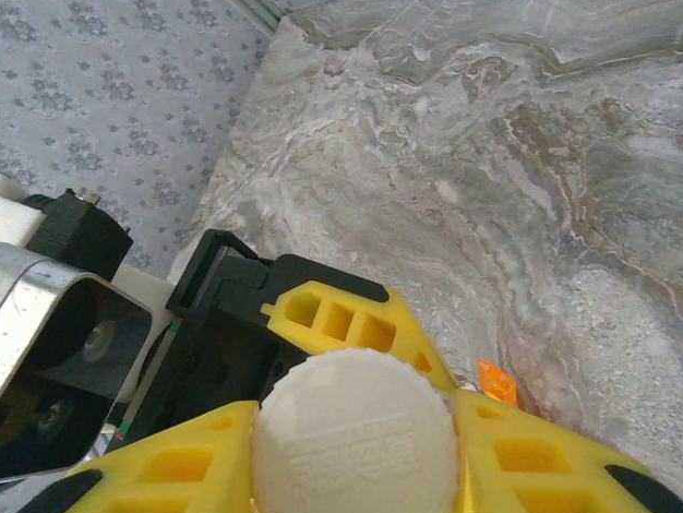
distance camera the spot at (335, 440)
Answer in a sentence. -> I'd estimate 80 mm.
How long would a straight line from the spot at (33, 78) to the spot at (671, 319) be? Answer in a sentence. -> I'd say 732 mm.
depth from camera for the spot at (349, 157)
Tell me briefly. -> About 490 mm.
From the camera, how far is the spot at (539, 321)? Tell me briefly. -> 303 mm from the camera.
